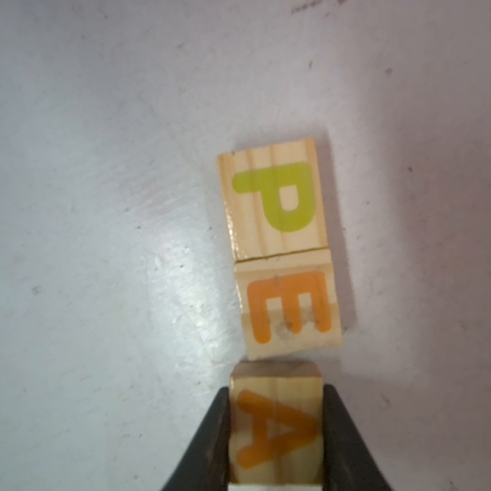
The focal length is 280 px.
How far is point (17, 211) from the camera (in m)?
0.098
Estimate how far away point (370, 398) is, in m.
0.100
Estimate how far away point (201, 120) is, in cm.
9.3
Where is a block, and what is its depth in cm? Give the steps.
Position in the image: (269, 178)
Endpoints: (224, 207), (321, 192)
Size in the image = √((321 - 224)² + (207 - 192)²) = 98 px
Physical size ≈ 2.9 cm
Depth = focal length × physical size / size in the image = 280 × 2.9 / 98 = 8.3 cm
